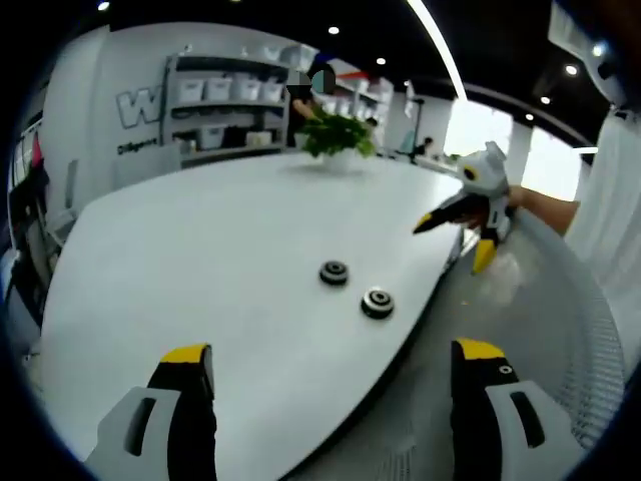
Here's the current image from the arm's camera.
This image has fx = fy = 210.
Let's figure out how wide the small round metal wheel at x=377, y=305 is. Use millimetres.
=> Maybe 39 mm.
